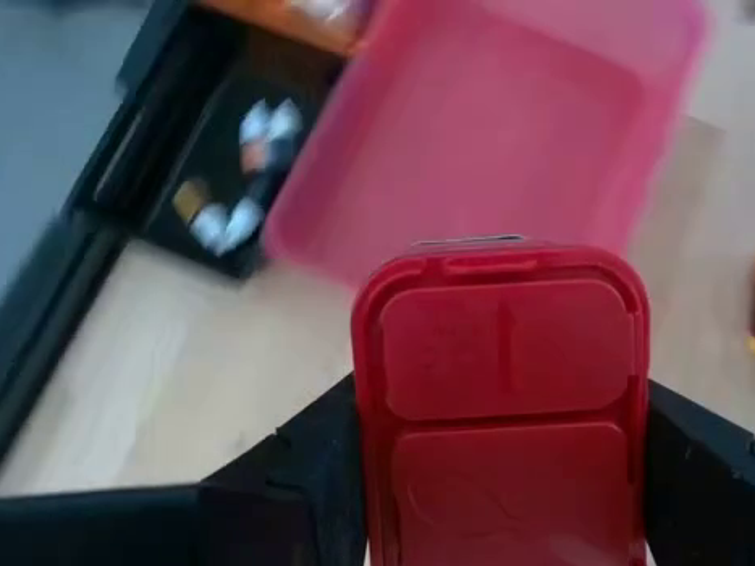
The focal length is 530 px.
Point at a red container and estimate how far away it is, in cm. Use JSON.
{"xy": [501, 325], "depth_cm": 8.1}
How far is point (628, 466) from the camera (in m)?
0.084
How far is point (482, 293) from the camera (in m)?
0.081
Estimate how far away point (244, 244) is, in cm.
33.8
